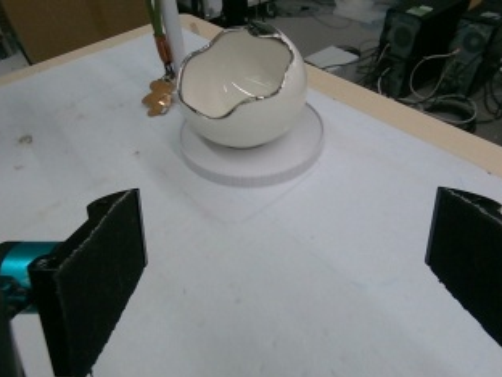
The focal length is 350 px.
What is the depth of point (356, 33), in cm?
211.6
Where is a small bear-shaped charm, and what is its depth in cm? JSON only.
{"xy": [158, 100], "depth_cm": 46.2}
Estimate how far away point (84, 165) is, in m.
0.40
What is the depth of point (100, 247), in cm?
7.5
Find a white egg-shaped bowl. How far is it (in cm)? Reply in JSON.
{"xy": [243, 86], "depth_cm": 39.8}
